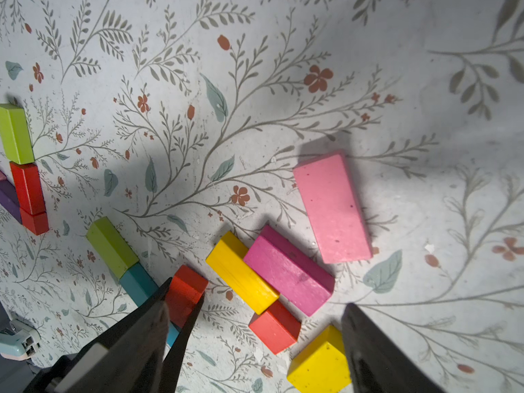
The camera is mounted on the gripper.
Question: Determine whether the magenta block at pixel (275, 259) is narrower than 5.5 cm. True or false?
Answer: True

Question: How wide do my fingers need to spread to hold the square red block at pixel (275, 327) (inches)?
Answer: ~1.2 in

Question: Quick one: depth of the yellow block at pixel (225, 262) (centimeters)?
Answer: ~17.9 cm

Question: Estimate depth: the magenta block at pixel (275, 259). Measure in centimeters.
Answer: ~15.9 cm

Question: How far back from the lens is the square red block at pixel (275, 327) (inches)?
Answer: ~7.0 in

